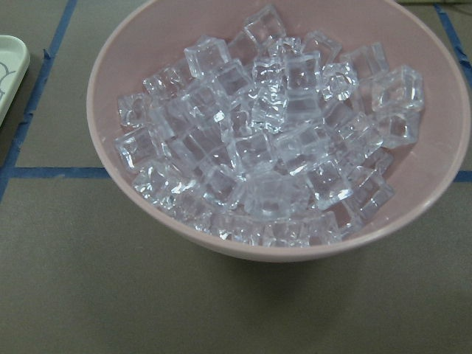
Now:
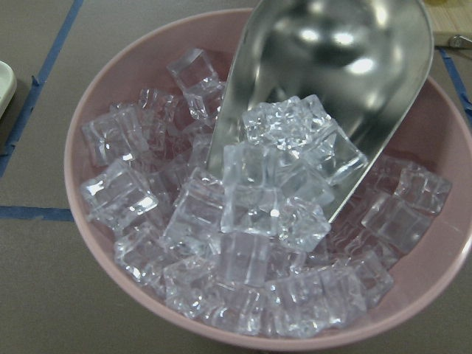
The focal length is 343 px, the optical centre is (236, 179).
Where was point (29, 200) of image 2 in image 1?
[50, 161]
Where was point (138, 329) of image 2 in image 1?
[157, 267]
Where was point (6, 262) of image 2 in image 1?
[34, 215]
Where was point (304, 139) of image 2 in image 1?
moved
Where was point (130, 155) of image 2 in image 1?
moved
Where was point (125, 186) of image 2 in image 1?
moved
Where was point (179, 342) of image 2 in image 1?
[194, 277]
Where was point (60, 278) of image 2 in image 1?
[83, 227]
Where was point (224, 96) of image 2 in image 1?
moved
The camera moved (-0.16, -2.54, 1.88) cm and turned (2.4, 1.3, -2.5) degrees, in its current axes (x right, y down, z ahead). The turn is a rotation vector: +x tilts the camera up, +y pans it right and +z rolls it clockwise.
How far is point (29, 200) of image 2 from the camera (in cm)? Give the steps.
Match in image 1: (50, 161)
Lens distortion: small
Without the rotation = (50, 161) rotated by (-2.4, -1.3, 2.5) degrees = (41, 167)
Parallax in y = 167 - 200 = -33 px
Pixels from centre = 167 - 179 = -12 px
Depth = (focal length * move down - pixels from centre * move ahead) / parallax = (343 * (-2.54) - (-12) * 1.88) / (-33) = (-871.22 - (-22.56)) / (-33) = -848.66 / (-33) = 25.7 cm
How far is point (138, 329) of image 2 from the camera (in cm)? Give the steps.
Match in image 1: (157, 267)
Lens distortion: small
Without the rotation = (157, 267) rotated by (-2.4, -1.3, 2.5) degrees = (144, 279)
Parallax in y = 279 - 329 = -50 px
Pixels from centre = 279 - 179 = 100 px
Depth = (focal length * move down - pixels from centre * move ahead) / parallax = (343 * (-2.54) - 100 * 1.88) / (-50) = (-871.22 - 188) / (-50) = -1059.22 / (-50) = 21.2 cm
